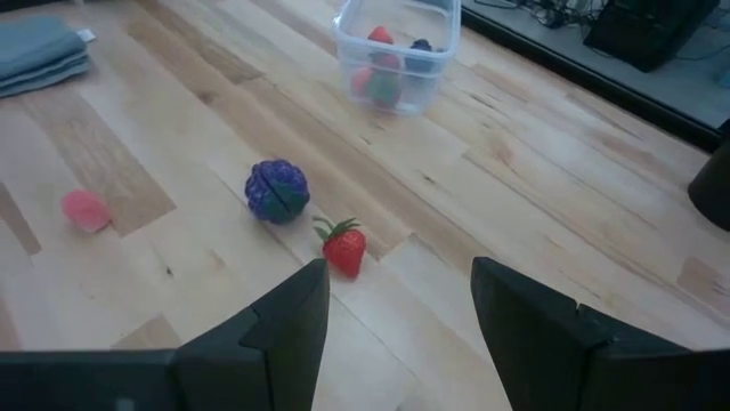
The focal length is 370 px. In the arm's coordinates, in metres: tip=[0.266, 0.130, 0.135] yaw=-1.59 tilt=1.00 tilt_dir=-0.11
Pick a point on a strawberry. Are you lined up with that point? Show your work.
Strawberry: pixel (346, 248)
Going straight down, the gripper lands at: (348, 383)
Error right in the image ≈ -0.007 m
Error up in the image ≈ 0.086 m
Image right, in the arm's axes = (cos(yaw), sin(yaw)) = (cos(-1.59), sin(-1.59)) = (-0.019, -1.000)
Image up, in the arm's axes = (-sin(yaw), cos(yaw)) = (1.000, -0.019)
Move = error right × image right + error up × image up = -0.007 × (-0.019, -1.000) + 0.086 × (1.000, -0.019) = (0.086, 0.005) m
Goal = tip + move = (0.266, 0.130) + (0.086, 0.005) = (0.352, 0.135) m
Length of the move = √(0.086² + 0.005²) = 0.086 m
Lined up (within 0.02 m)? 0.086 ≥ 0.02, so no
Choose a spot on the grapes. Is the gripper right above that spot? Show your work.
Grapes: pixel (277, 190)
Going straight down, the gripper lands at: (348, 383)
Error right in the image ≈ -0.060 m
Error up in the image ≈ 0.123 m
Image right, in the arm's axes = (cos(yaw), sin(yaw)) = (cos(-1.59), sin(-1.59)) = (-0.019, -1.000)
Image up, in the arm's axes = (-sin(yaw), cos(yaw)) = (1.000, -0.019)
Move = error right × image right + error up × image up = -0.060 × (-0.019, -1.000) + 0.123 × (1.000, -0.019) = (0.124, 0.058) m
Goal = tip + move = (0.266, 0.130) + (0.124, 0.058) = (0.390, 0.188) m
Length of the move = √(0.124² + 0.058²) = 0.137 m
Lined up (within 0.02 m)? 0.137 ≥ 0.02, so no
